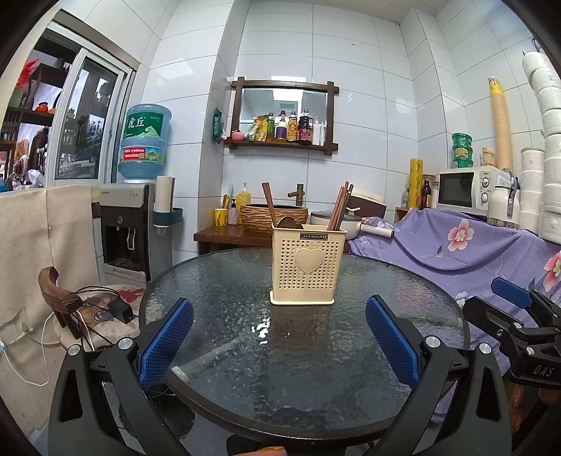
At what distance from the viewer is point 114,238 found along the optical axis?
2.840 feet

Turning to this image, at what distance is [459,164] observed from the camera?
2.883 ft

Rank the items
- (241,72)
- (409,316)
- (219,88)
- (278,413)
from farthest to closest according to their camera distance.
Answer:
1. (241,72)
2. (219,88)
3. (409,316)
4. (278,413)

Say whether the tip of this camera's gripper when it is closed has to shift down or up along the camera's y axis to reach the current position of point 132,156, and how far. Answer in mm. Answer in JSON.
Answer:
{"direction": "up", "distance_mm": 412}

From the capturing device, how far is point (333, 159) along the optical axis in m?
1.403

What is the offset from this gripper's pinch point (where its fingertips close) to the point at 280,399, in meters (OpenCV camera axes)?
(0.000, 0.149, 0.061)

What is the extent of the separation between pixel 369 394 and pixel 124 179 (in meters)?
1.223

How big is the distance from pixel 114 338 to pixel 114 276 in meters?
0.684

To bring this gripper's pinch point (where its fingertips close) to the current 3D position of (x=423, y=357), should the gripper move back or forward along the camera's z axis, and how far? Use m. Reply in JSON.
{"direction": "back", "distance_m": 0.071}

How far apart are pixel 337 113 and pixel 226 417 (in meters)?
1.661

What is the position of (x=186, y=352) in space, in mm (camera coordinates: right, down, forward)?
(-133, 164, 250)

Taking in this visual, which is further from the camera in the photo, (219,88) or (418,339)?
(219,88)

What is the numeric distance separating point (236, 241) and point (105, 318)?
72.4 cm

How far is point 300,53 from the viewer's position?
1236 mm

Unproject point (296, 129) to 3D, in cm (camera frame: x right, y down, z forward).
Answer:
(10.4, -69.4, 128.7)

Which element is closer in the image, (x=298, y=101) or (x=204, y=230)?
(x=204, y=230)

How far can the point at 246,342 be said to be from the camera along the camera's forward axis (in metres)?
0.294

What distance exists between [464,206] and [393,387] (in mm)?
1089

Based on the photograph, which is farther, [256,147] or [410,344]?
[256,147]

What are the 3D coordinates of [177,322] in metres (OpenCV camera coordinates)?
(-0.052, 0.044, 0.094)

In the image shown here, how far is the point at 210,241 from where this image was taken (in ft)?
3.442

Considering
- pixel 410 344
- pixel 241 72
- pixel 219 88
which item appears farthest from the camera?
pixel 241 72

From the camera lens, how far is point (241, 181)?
1.444m

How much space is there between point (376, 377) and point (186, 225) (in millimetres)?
1114

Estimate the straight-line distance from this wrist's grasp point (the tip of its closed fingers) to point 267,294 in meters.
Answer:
0.347

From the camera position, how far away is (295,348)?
288 mm

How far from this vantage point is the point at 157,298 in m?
0.380
